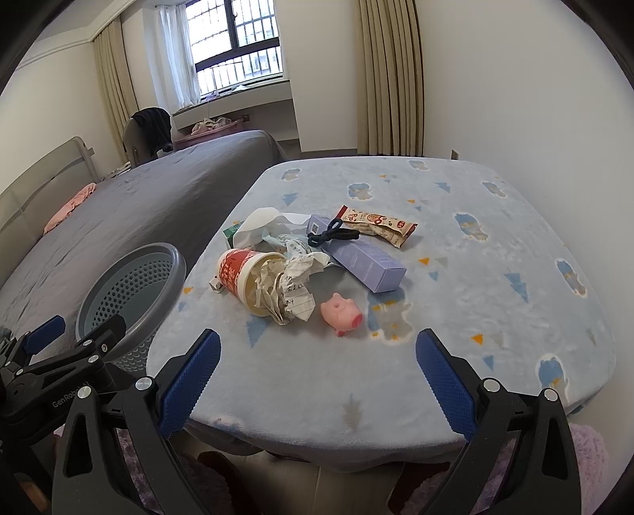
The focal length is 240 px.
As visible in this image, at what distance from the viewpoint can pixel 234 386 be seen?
0.216 m

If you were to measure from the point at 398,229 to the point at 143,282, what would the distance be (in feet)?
1.727

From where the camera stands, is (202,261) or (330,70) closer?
(202,261)

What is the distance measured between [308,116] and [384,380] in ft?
6.922

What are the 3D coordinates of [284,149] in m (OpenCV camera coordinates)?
(-0.362, -1.269, 2.307)

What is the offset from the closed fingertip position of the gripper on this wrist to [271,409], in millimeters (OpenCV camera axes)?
(-45, 92, 68)

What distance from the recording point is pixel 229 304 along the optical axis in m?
0.298

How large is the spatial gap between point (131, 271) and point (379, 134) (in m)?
1.877

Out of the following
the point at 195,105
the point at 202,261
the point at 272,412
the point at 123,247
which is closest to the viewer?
the point at 272,412

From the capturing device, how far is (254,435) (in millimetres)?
180

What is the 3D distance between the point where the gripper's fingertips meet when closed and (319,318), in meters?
0.141

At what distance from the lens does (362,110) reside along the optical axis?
1.582m

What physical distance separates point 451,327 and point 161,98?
3.034 meters

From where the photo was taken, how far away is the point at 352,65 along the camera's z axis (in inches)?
54.50

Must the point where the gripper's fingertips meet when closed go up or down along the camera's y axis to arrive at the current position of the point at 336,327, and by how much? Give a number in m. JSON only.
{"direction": "down", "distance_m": 0.022}

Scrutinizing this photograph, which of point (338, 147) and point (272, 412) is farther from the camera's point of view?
point (338, 147)

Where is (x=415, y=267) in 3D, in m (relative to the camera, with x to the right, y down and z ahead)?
(0.129, -0.004, 0.308)

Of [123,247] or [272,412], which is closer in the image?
[272,412]

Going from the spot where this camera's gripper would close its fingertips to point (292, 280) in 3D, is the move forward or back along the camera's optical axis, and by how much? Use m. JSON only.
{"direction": "forward", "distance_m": 0.105}

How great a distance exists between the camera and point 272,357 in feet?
0.784

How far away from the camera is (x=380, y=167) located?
0.575 m

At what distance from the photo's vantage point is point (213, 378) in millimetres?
223

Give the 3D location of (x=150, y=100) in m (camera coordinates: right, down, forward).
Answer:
(-1.802, -1.815, 1.641)

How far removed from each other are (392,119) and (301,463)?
2.054 metres

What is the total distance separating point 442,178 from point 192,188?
2.370ft

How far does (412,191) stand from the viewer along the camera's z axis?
1.522 feet

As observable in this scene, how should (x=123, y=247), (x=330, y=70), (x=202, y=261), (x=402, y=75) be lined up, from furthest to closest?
(x=330, y=70) → (x=402, y=75) → (x=123, y=247) → (x=202, y=261)
